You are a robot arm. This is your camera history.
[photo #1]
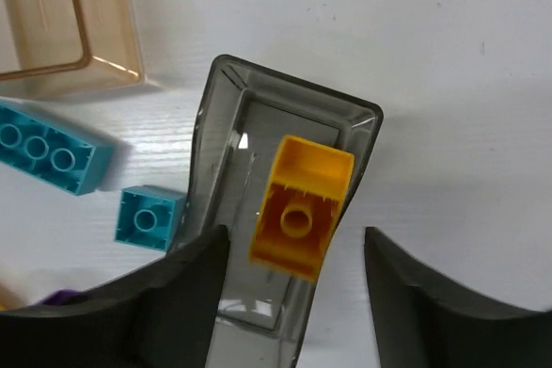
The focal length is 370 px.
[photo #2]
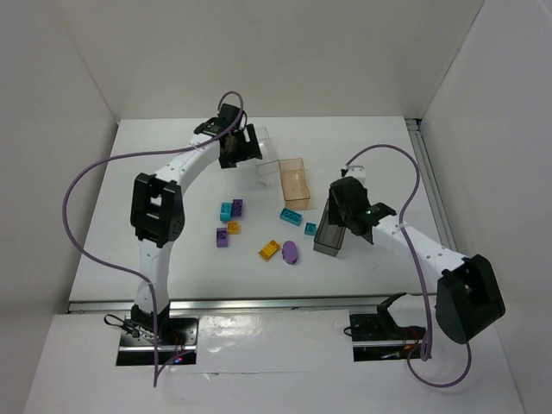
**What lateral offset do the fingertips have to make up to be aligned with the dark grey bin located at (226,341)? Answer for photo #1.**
left by 4.5 centimetres

